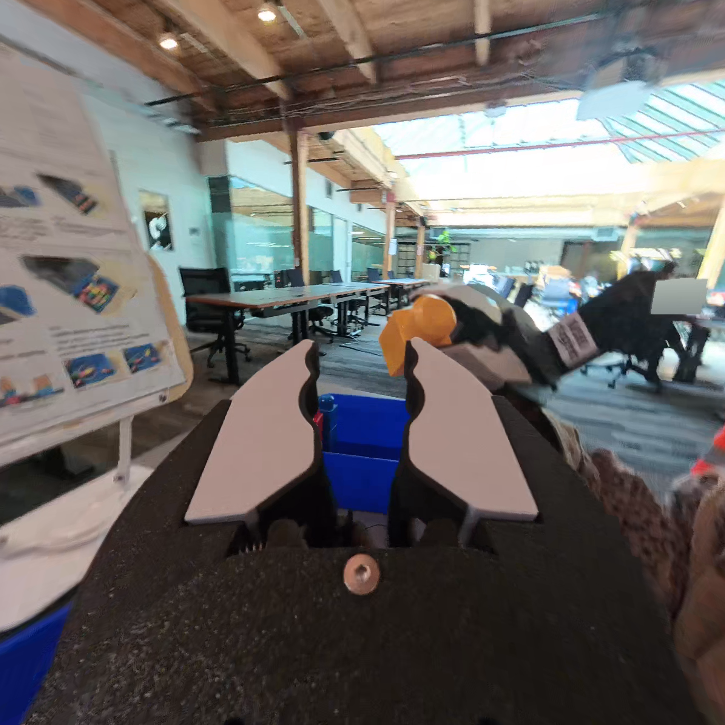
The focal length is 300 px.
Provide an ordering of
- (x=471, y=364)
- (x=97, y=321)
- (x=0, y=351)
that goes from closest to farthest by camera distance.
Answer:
1. (x=471, y=364)
2. (x=0, y=351)
3. (x=97, y=321)

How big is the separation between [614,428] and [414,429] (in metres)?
2.875

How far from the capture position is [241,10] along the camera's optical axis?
3.030 meters

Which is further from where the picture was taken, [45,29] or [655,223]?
[655,223]

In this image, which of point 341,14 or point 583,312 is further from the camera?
point 341,14

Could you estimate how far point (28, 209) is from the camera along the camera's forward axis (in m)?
0.338

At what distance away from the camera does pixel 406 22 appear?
10.143 feet

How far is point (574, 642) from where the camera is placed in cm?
4.2

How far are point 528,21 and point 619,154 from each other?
2.767m

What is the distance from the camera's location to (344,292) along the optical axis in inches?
144.09

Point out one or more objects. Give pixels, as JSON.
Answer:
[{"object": "blue plastic bin", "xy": [363, 451]}]

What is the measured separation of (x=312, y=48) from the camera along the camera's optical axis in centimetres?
349.9

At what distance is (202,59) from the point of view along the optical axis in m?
3.754

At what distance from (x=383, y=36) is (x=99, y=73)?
334.4cm

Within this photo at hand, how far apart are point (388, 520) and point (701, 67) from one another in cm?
479.5

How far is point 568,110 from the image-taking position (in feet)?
13.113

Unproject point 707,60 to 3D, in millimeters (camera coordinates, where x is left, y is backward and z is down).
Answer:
(-3094, -2732, -2715)

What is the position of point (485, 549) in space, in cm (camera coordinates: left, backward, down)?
(-2.5, -6.0, 3.7)
